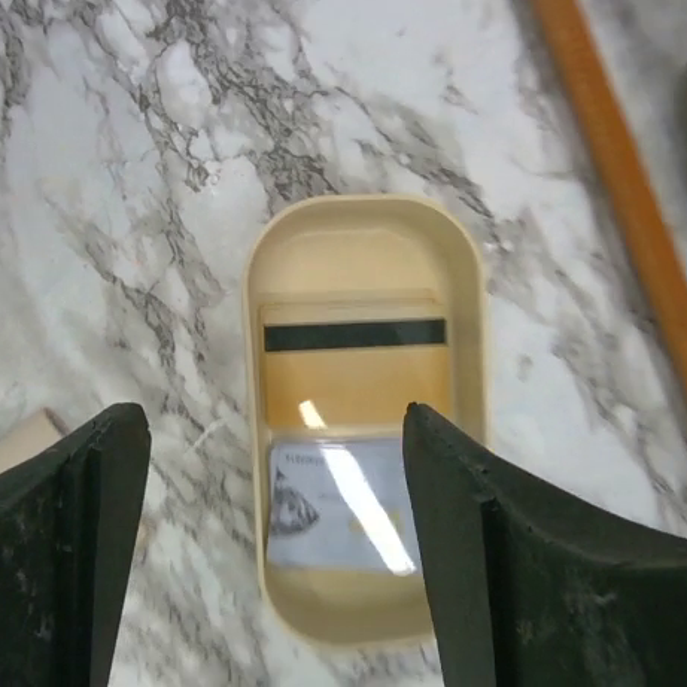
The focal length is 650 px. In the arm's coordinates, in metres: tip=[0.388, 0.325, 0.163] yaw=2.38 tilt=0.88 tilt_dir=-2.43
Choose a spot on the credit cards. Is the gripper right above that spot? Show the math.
Credit cards: pixel (355, 374)
Going straight down, the gripper lands at: (248, 374)
Error right in the image ≈ 0.049 m
Error up in the image ≈ -0.001 m
Image right, in the arm's axes = (cos(yaw), sin(yaw)) = (cos(2.38), sin(2.38)) = (-0.724, 0.690)
Image up, in the arm's axes = (-sin(yaw), cos(yaw)) = (-0.690, -0.724)
Move = error right × image right + error up × image up = 0.049 × (-0.724, 0.690) + (-0.001) × (-0.690, -0.724) = (-0.035, 0.035) m
New position = tip + move = (0.388, 0.325) + (-0.035, 0.035) = (0.353, 0.360) m
Distance to move = √((-0.035)² + 0.035²) = 0.049 m
Lined up (within 0.02 m)? 0.049 ≥ 0.02, so no
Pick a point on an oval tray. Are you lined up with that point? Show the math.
Oval tray: pixel (362, 210)
Going straight down, the gripper lands at: (248, 374)
Error right in the image ≈ 0.053 m
Error up in the image ≈ 0.074 m
Image right, in the arm's axes = (cos(yaw), sin(yaw)) = (cos(2.38), sin(2.38)) = (-0.724, 0.690)
Image up, in the arm's axes = (-sin(yaw), cos(yaw)) = (-0.690, -0.724)
Move = error right × image right + error up × image up = 0.053 × (-0.724, 0.690) + 0.074 × (-0.690, -0.724) = (-0.089, -0.017) m
New position = tip + move = (0.388, 0.325) + (-0.089, -0.017) = (0.299, 0.308) m
Distance to move = √((-0.089)² + (-0.017)²) = 0.091 m
Lined up (within 0.02 m)? 0.091 ≥ 0.02, so no
